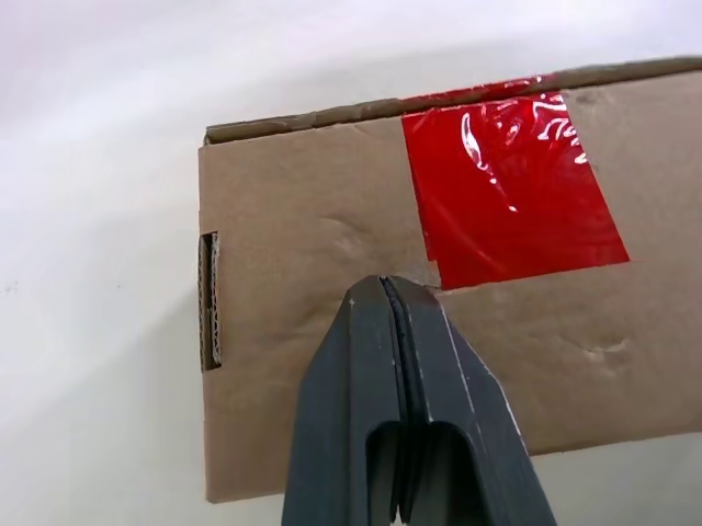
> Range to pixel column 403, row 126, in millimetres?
115 millimetres.
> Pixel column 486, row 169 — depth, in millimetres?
110 millimetres.
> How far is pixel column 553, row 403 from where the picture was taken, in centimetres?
8.9 centimetres.
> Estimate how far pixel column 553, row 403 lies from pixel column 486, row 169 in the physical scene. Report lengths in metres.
0.058 metres.
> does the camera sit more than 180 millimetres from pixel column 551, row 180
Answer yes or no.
No.
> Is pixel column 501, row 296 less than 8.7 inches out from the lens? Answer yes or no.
Yes.
